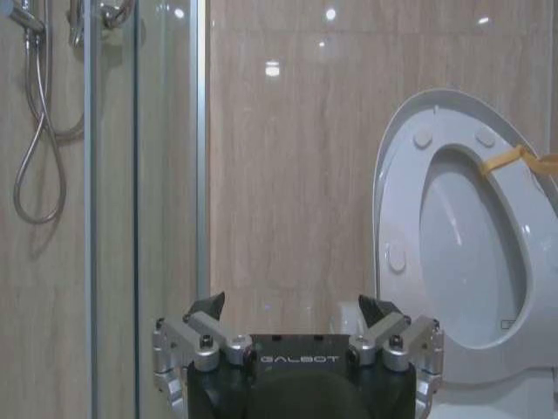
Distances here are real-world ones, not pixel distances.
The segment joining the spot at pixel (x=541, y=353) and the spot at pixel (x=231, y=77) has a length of 0.845 m.
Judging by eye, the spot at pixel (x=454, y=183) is 0.609 m from the camera.
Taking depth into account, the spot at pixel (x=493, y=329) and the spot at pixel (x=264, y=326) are 0.544 m apart.
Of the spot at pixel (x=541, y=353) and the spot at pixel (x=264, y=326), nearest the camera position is the spot at pixel (x=541, y=353).
